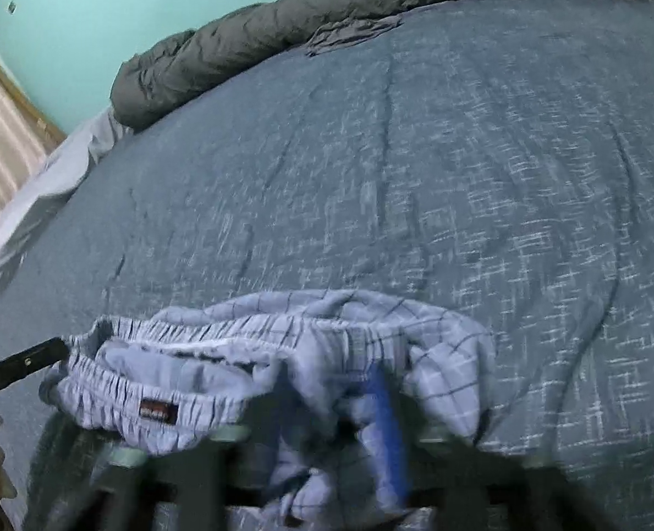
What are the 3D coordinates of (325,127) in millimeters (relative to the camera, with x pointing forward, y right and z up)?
(351, -2, 150)

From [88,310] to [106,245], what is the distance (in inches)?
4.92

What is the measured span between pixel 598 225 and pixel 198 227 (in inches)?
13.20

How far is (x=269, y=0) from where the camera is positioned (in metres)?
0.920

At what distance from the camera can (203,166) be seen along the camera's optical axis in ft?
1.422

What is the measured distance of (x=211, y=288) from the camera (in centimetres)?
26.2

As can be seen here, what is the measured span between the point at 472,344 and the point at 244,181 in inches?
11.08

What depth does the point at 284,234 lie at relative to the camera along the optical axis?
0.262m

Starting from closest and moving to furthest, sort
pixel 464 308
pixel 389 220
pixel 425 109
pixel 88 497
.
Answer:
pixel 88 497, pixel 464 308, pixel 389 220, pixel 425 109

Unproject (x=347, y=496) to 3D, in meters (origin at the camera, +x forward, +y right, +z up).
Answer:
(0.109, 0.008, -0.087)

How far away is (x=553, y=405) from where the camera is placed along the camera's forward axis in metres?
0.110

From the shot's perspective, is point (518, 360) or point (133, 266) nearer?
point (518, 360)

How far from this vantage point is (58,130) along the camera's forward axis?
1450mm

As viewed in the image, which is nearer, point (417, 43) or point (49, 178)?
point (417, 43)

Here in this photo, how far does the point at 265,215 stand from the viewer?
0.288 metres

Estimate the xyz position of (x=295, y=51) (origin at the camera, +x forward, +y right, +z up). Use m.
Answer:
(0.708, -0.076, 0.515)

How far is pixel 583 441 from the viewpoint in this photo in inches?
3.64

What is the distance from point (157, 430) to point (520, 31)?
637 mm

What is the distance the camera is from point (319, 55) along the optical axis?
0.613 m

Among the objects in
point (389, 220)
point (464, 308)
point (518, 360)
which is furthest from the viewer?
point (389, 220)

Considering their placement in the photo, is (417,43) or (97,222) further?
(97,222)

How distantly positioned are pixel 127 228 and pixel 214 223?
0.207m

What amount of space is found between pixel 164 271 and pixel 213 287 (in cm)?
8.6
